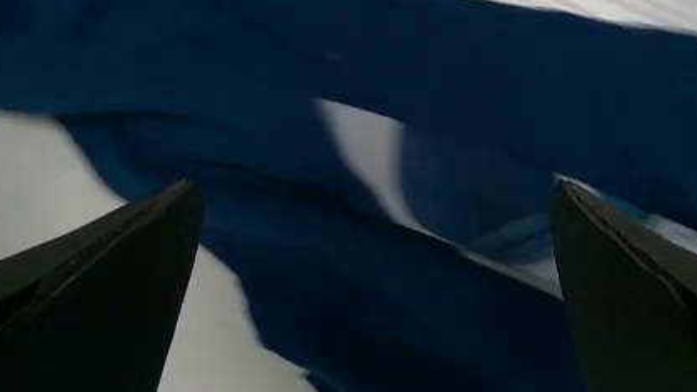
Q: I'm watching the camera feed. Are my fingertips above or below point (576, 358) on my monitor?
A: In the picture, the fingertips are above point (576, 358).
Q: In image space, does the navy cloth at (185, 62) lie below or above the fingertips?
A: The navy cloth at (185, 62) appears above the fingertips in the camera image.
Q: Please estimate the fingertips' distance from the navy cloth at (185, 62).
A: That's about 17.1 centimeters.
